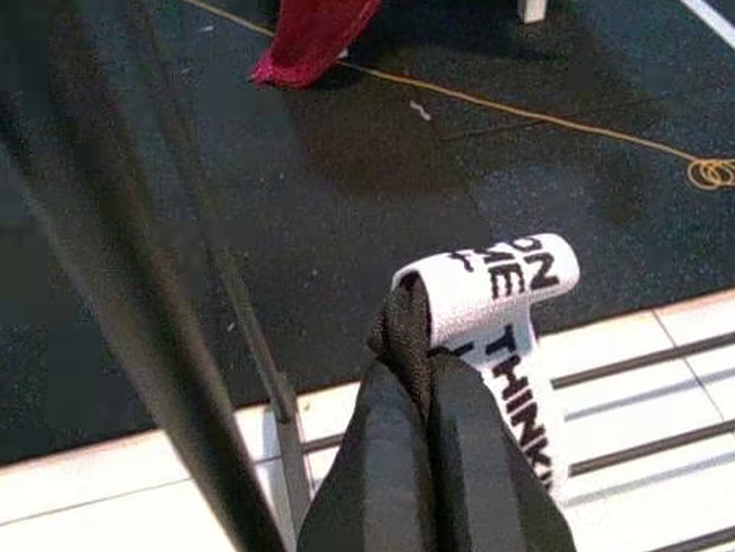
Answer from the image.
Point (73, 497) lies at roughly eighty-one centimetres from the camera.
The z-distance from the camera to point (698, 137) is one hundred seventeen centimetres.
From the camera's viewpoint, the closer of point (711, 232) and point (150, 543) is point (150, 543).
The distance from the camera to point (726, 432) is eighty centimetres.
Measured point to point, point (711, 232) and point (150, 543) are ninety-three centimetres apart.
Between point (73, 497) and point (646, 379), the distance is seventy-six centimetres.
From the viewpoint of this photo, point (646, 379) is eighty-eight centimetres away.
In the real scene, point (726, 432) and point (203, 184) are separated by sixty-nine centimetres, point to point.
